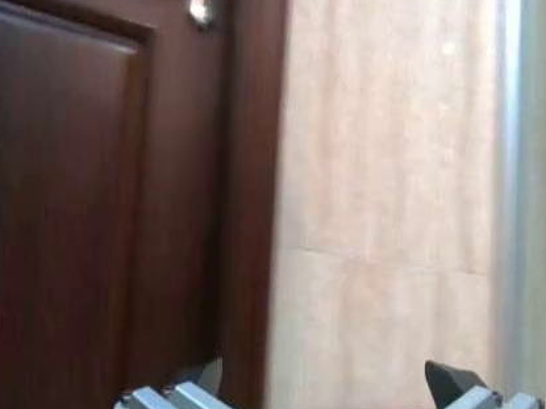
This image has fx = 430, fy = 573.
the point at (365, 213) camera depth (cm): 77.3
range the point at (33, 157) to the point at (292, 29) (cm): 45.3
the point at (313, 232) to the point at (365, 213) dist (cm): 10.6
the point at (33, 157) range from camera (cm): 70.3
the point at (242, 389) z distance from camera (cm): 66.5
